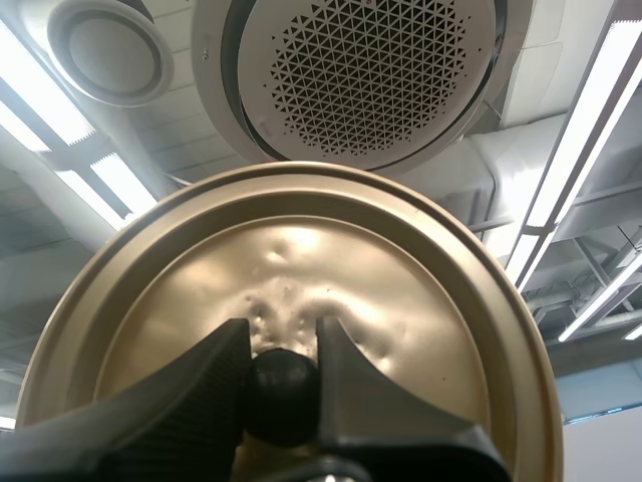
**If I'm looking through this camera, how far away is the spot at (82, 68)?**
114.0 centimeters.

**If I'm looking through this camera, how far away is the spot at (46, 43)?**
106.7 centimeters.

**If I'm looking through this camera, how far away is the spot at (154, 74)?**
119.9 centimeters.

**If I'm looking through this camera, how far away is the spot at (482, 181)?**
198.2 centimeters.

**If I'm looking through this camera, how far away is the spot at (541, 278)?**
402.1 centimeters.

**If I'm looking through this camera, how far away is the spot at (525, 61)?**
177.5 centimeters.

